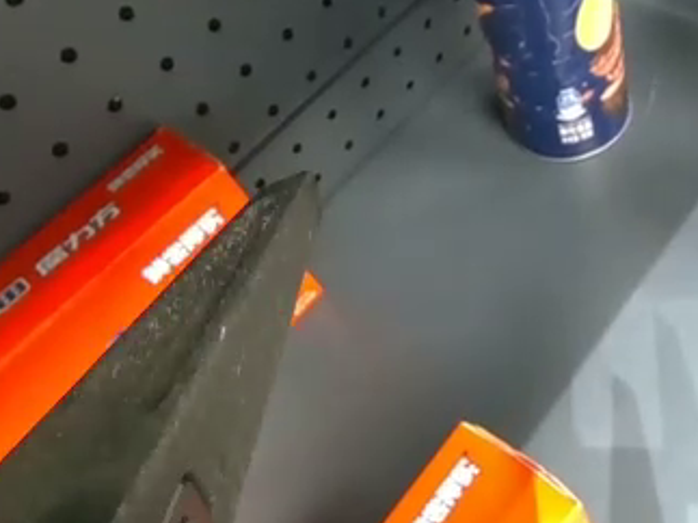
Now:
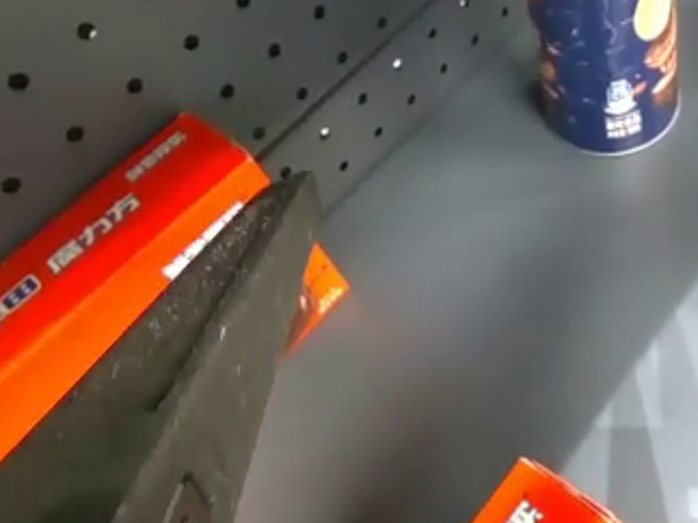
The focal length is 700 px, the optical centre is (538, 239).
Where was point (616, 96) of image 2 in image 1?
[566, 103]
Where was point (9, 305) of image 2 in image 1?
[0, 306]
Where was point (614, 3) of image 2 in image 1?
[556, 17]
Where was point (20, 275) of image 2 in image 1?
[10, 279]
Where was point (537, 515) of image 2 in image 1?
[474, 470]
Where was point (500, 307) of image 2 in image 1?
[465, 304]
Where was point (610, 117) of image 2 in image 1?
[562, 124]
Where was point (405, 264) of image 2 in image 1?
[376, 268]
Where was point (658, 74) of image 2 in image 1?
[604, 82]
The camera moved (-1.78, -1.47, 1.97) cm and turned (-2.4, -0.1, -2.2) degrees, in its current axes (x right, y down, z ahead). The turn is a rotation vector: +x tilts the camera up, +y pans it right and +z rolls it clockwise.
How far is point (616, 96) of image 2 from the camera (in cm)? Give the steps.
Match in image 1: (566, 103)
Lens distortion: small
Corrected for the turn = (566, 103) rotated by (2.4, 0.1, 2.2) degrees = (573, 74)
Parallax in x = 573 - 616 = -43 px
Pixels from centre = 573 - 538 = 35 px
Depth = (focal length · move right - pixels from centre · move ahead) / parallax = (700 · (-1.78) - 35 · 1.97) / (-43) = (-1246 - 68.95) / (-43) = -1314.95 / (-43) = 30.6 cm
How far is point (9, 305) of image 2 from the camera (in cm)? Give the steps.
Match in image 1: (0, 306)
Lens distortion: too large to triangulate
Estimated depth ≈ 22.0 cm
